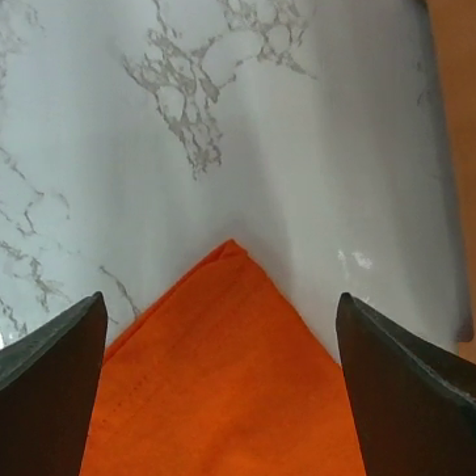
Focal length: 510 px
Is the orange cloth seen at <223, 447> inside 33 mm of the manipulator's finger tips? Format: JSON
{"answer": false}
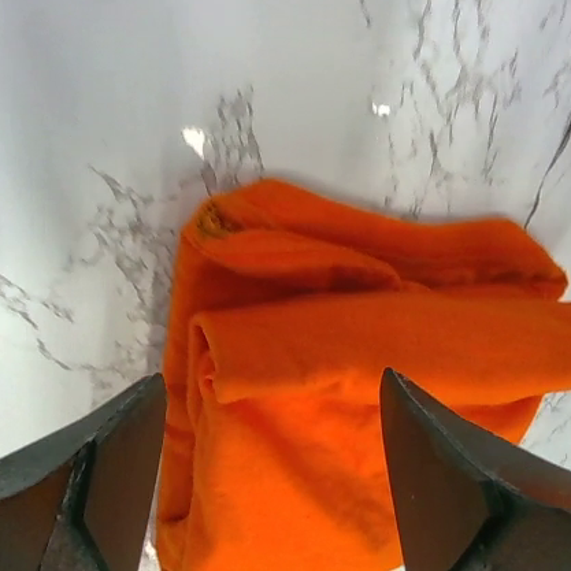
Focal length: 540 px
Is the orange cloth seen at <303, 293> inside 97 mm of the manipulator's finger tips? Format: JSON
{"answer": true}
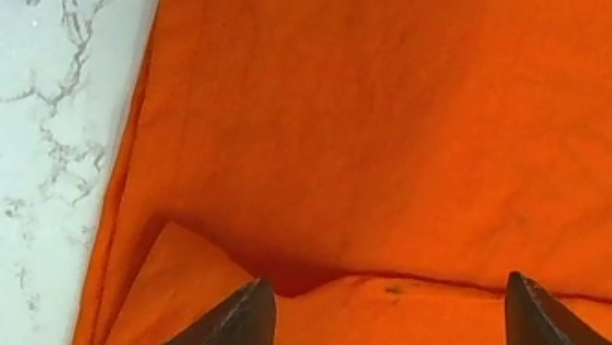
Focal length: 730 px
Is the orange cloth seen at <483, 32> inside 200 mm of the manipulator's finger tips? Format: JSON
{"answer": true}
